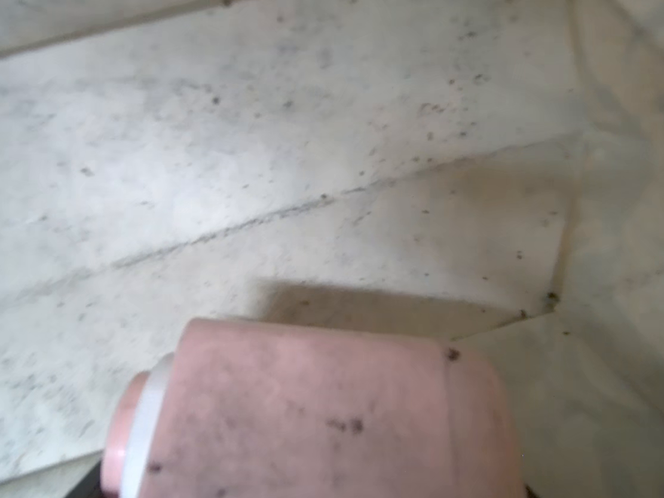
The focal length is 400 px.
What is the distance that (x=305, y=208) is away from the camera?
10.5 cm

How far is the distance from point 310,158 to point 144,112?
42 mm

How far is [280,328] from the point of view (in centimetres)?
7.5

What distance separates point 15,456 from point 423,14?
0.150m

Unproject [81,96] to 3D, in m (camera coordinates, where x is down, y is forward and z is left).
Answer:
(-0.034, 0.092, 0.060)

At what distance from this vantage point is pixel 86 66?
9.1 cm

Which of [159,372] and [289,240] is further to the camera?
[289,240]

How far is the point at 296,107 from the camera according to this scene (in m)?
0.098

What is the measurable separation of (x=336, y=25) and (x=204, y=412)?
8.3 cm

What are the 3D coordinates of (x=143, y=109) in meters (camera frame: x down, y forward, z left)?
(-0.032, 0.094, 0.046)

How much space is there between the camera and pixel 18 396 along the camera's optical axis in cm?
10.2

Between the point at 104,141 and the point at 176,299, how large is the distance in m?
0.041

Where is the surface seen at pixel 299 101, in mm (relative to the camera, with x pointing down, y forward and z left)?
(-34, 98, 8)

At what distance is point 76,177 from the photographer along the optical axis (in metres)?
0.095

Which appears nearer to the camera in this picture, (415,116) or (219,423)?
(219,423)

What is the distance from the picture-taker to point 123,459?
67mm

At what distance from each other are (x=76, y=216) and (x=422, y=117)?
0.295 feet

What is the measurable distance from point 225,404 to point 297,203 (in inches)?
2.07

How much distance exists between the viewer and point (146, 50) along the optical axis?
9.2 cm

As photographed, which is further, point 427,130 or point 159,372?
point 427,130

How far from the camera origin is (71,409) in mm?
105
